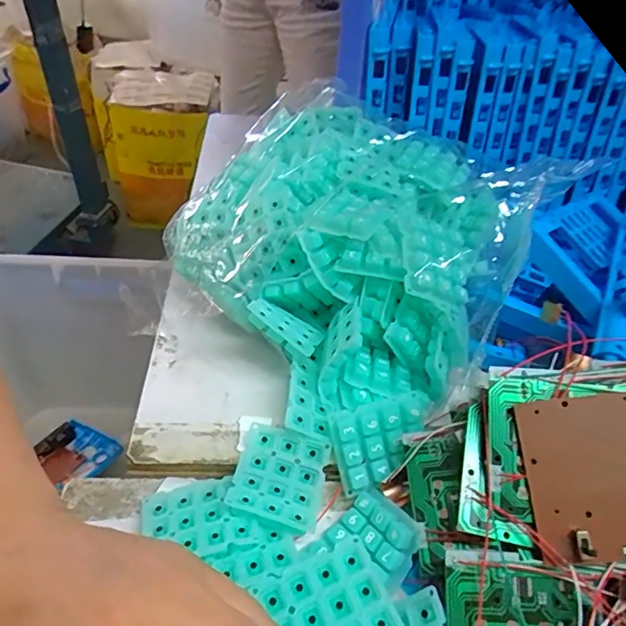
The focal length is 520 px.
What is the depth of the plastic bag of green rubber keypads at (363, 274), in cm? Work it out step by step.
Opposite edges: (593, 162), (324, 463)
Actual span ≈ 29.5 cm
Span in pixels = √((593 − 324)² + (463 − 162)²) = 404 px
Depth = focal length × actual span / span in pixels = 520 × 29.5 / 404 = 38.0 cm
